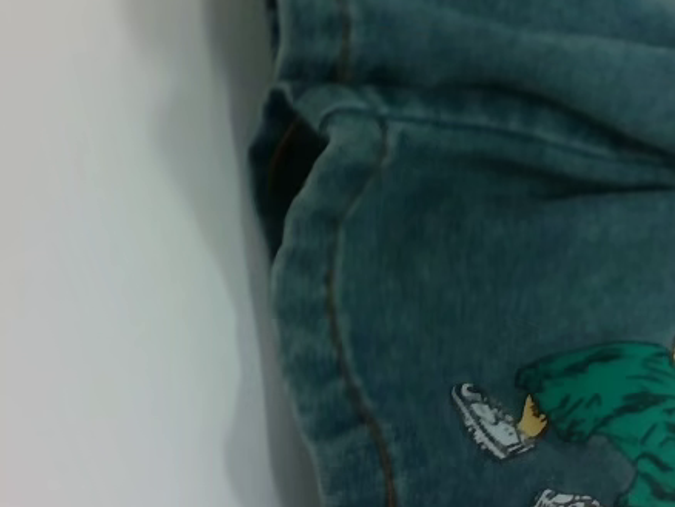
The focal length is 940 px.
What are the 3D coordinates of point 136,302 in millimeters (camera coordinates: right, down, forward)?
(-42, 10, 194)

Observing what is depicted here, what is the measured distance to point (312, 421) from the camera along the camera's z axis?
0.661 ft

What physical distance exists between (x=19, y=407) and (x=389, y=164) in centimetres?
9.1

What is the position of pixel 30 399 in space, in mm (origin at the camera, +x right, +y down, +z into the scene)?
(-58, 28, 178)

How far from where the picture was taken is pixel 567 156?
0.246m

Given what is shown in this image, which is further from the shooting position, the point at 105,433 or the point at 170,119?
the point at 170,119

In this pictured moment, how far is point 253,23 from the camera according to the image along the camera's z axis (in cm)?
22.7

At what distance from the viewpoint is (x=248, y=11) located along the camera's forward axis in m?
0.227

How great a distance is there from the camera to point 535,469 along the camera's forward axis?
0.736ft

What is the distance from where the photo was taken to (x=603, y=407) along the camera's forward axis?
0.242m

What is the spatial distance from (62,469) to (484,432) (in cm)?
9.9

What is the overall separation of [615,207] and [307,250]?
0.094 meters

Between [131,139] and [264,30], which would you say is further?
[264,30]

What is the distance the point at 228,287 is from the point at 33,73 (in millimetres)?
59

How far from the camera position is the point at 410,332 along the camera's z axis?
0.223 m

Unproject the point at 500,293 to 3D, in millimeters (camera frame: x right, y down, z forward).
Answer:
(41, 10, 239)

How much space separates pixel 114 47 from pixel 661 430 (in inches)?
6.58

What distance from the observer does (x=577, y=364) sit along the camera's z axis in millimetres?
246

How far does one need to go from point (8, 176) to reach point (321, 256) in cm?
6.6

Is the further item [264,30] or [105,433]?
[264,30]

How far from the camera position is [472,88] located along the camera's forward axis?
22.4cm
